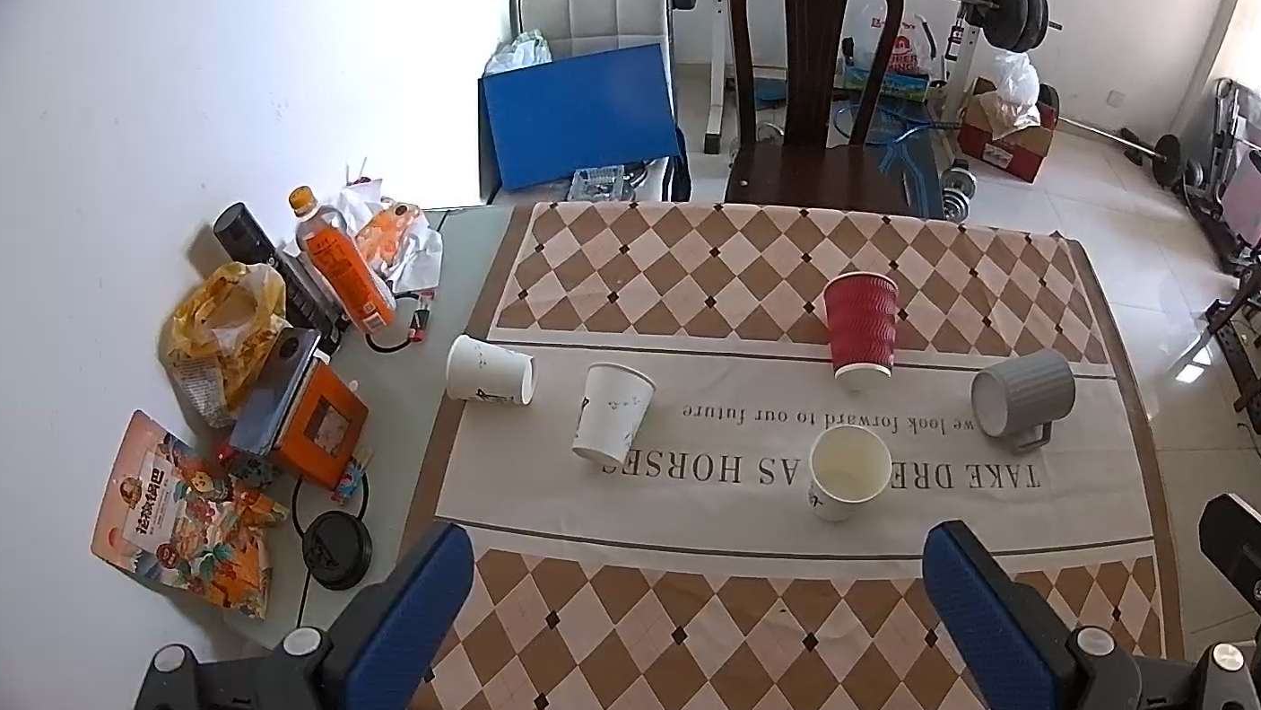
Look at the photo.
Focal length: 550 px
Input: Estimate the physical length of the red ripple paper cup at pixel (862, 303) from the picture. Report lengths in centimetres. Roughly is fine.
Output: 13
Input: Is the smaller white cup at pixel (489, 372)'s width under 4.8 centimeters? True or false?
Output: false
Input: Work out whether the smaller white cup at pixel (489, 372) or the orange box at pixel (1021, 150) is the more distant one.
Output: orange box
